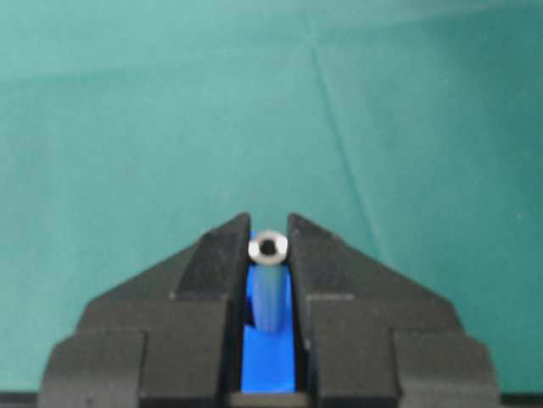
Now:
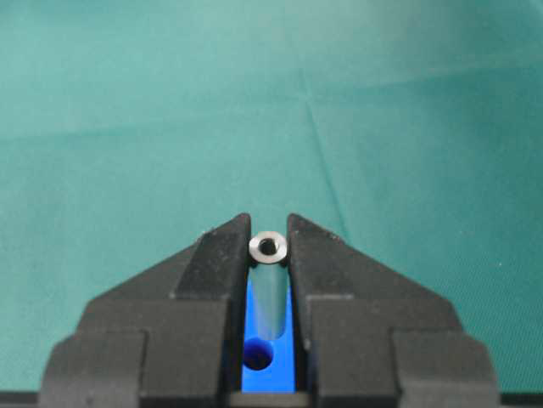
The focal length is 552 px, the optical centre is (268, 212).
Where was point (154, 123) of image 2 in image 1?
[146, 65]
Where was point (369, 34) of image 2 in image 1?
out of view
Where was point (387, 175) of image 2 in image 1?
[397, 123]
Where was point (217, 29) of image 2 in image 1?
out of view
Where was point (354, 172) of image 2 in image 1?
[362, 119]
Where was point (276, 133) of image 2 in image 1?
[277, 76]
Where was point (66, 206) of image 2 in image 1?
[51, 155]
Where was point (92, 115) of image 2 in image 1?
[77, 56]
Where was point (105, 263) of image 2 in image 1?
[95, 217]
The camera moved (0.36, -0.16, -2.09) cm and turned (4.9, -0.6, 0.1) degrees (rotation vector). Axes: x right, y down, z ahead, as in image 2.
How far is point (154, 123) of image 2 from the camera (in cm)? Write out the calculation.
Same point in image 1: (146, 65)
Lens distortion: small
With the camera's turn undone = (146, 65) rotated by (-4.9, 0.6, -0.1) degrees = (154, 115)
Disparity in y = 115 − 123 = -8 px, too small to triangulate
Depth by eye ≈ 34.9 cm
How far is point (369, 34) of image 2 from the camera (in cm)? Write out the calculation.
Same point in image 1: out of view, so can't triangulate
Depth by eye ≈ 39.8 cm
